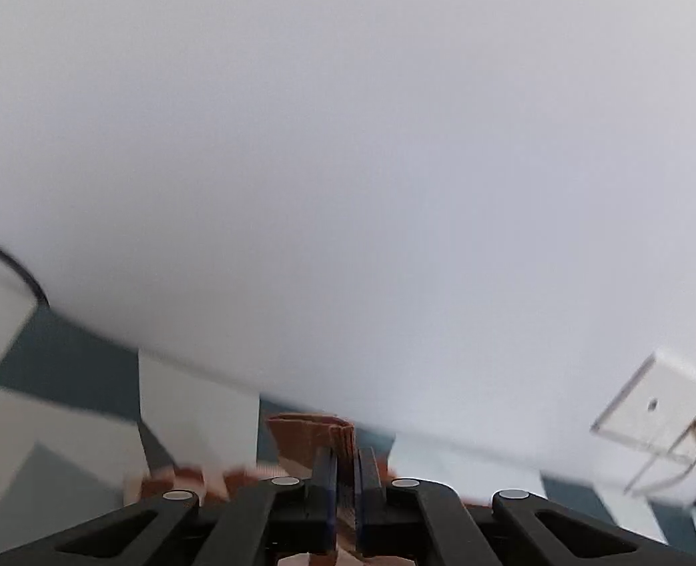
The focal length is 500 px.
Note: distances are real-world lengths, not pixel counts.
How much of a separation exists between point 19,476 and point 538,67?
361 mm

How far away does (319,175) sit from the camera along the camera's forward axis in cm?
28.0

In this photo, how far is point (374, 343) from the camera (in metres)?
0.333

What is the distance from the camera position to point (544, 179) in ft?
0.904

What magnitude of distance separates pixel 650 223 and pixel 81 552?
34.1 centimetres

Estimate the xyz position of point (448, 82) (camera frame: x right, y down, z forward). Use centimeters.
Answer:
(5.4, -11.0, 25.1)

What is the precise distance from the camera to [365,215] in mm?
292

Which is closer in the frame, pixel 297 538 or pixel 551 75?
pixel 297 538

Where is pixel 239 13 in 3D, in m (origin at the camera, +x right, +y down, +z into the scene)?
(-0.056, -0.145, 0.232)

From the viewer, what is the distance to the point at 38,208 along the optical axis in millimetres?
284

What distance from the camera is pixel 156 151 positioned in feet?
0.889

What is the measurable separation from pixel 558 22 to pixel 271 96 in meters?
0.164

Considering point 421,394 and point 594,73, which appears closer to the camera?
point 594,73

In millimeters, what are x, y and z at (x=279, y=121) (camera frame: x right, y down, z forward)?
(-38, -90, 265)

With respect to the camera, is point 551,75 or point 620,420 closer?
point 551,75

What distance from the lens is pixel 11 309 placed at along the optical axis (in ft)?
0.963

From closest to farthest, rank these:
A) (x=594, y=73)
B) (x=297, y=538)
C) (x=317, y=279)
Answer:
1. (x=297, y=538)
2. (x=594, y=73)
3. (x=317, y=279)

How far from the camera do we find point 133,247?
11.83 inches

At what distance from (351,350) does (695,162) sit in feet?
0.891

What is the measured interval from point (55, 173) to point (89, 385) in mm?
139

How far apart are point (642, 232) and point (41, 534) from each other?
398 mm

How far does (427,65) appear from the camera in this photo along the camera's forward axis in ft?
0.810

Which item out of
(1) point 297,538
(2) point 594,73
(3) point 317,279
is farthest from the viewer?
(3) point 317,279
